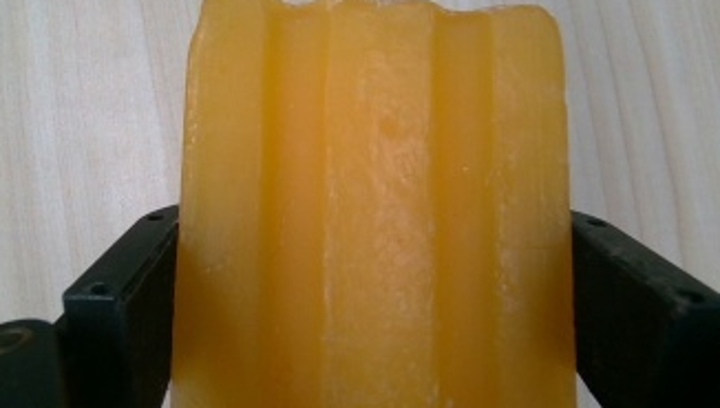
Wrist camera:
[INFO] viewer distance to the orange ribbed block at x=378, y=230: 7.8 centimeters.
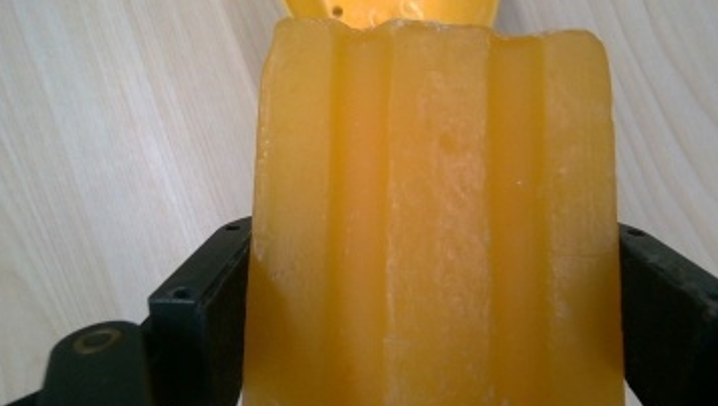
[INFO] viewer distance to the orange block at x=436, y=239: 7.4 centimeters.
